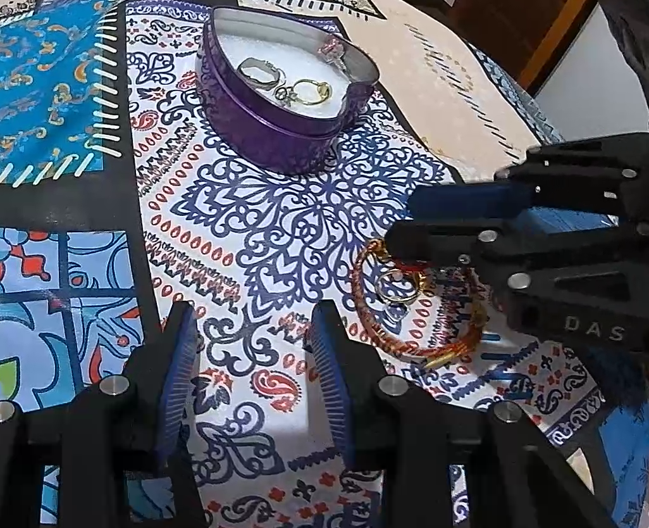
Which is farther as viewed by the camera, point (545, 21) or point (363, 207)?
point (545, 21)

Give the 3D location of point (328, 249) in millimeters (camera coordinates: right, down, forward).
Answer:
(2, -6, 164)

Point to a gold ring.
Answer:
(400, 286)

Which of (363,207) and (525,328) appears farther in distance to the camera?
(363,207)

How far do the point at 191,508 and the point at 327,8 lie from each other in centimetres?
35.1

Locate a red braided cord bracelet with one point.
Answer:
(413, 351)

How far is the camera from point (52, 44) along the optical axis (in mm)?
177

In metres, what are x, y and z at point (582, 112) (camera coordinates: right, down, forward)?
(0.809, -0.411, 0.926)

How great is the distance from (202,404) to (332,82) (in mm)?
165

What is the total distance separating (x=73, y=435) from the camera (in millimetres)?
59

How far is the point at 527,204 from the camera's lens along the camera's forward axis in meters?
0.156

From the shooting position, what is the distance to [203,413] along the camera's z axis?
12.2cm

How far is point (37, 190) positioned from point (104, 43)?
109mm

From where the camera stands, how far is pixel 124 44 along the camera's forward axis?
17.9 cm

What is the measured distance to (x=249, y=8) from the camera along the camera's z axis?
9.51 inches

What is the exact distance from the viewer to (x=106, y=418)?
0.066 metres

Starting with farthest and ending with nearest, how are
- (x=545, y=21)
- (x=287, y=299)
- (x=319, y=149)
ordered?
(x=545, y=21) > (x=319, y=149) > (x=287, y=299)

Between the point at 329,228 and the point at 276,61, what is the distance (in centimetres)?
9.6

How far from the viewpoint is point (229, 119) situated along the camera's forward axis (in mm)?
161
